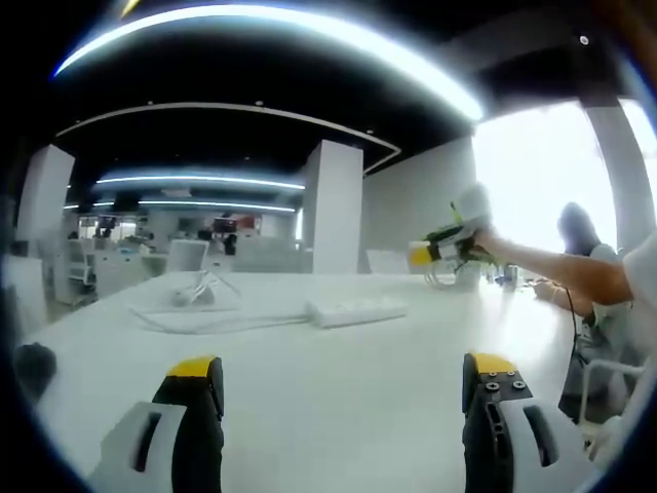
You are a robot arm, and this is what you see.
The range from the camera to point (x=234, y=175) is 3.810m.
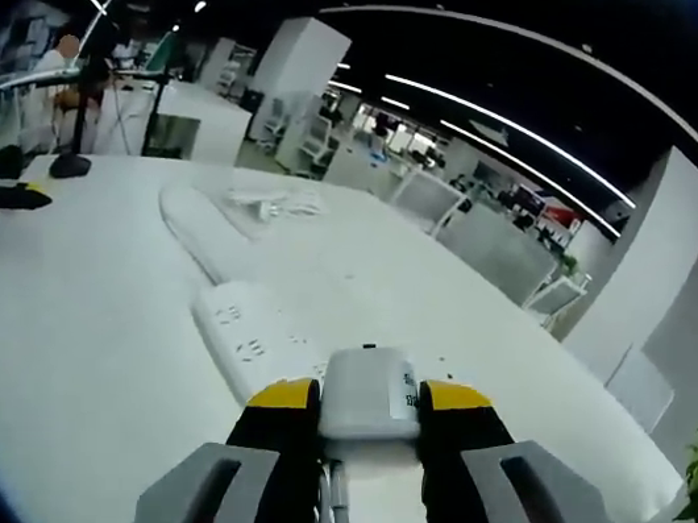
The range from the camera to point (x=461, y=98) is 3.645m.
